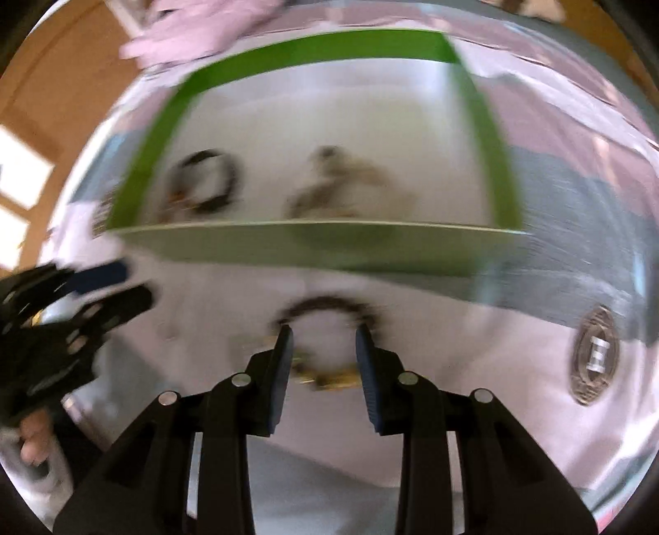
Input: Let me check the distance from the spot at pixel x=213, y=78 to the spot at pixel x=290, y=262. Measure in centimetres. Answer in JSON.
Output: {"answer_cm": 23.7}
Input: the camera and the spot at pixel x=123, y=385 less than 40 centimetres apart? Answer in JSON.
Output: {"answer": true}
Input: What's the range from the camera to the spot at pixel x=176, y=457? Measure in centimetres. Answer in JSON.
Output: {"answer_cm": 4.4}
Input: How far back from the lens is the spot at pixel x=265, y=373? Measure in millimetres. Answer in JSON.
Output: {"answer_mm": 83}
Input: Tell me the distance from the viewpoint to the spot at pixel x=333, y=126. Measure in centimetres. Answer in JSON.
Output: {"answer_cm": 20.6}
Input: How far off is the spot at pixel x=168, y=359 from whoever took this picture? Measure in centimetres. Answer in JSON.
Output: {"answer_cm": 18.0}
